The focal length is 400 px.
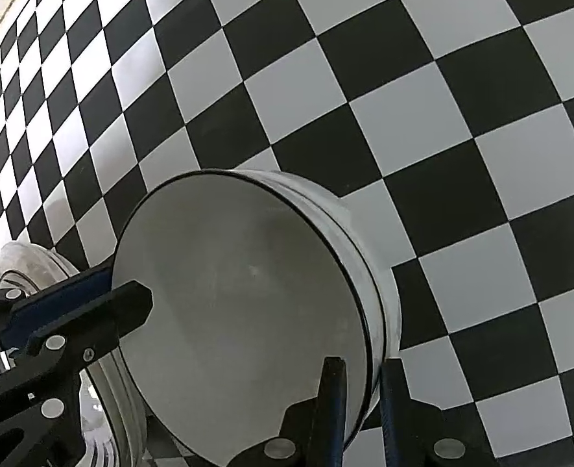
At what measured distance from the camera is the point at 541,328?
5.76 inches

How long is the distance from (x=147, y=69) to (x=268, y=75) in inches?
3.58

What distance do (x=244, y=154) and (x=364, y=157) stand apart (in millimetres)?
63

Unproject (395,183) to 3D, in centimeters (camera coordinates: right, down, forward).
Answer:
(4.7, -2.2, 16.9)

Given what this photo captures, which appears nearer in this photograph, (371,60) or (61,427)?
(61,427)

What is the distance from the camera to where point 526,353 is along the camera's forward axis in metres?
0.151

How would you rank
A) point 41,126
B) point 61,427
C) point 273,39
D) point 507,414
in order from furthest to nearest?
point 41,126
point 273,39
point 507,414
point 61,427

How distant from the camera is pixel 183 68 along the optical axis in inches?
8.39

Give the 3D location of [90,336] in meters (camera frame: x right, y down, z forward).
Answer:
(-0.072, 0.034, 0.128)

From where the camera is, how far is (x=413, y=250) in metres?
0.169

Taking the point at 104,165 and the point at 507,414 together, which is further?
the point at 104,165

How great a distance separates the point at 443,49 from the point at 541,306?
121 millimetres

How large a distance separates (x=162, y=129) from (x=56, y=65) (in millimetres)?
157

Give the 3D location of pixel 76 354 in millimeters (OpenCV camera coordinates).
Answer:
(-73, 38, 118)

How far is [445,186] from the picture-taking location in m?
0.159

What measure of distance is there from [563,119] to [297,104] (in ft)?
0.396

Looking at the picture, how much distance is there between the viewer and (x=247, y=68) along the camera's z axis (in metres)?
0.195

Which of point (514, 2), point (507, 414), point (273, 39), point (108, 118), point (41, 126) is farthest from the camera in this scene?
point (41, 126)

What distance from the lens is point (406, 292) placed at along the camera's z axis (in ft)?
0.570

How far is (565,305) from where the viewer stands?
0.459 ft

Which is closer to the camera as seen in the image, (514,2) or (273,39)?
(514,2)

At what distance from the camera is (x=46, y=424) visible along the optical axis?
83 mm

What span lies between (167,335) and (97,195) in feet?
0.456
